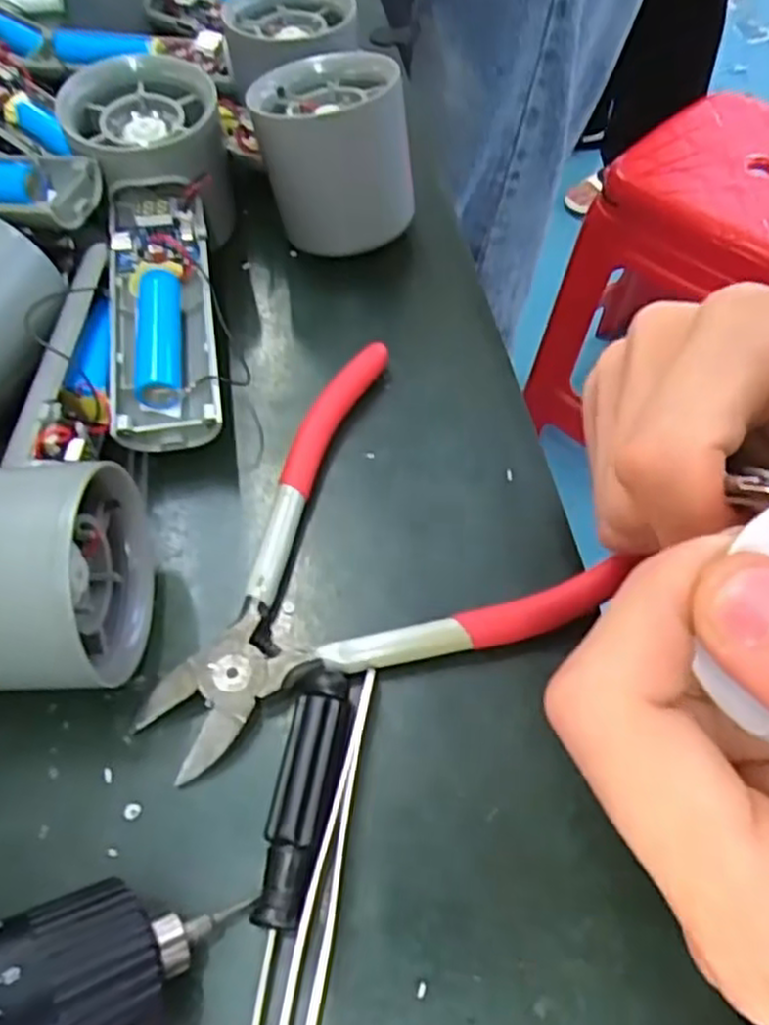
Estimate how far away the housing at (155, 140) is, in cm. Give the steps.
Edges: (212, 80), (212, 247)
Actual span ≈ 6.4 cm
Apparent span = 247 − 80 = 167 px
Focal length ≈ 730 px
Distance = focal length × actual span / apparent span = 730 × 6.4 / 167 = 28.0 cm
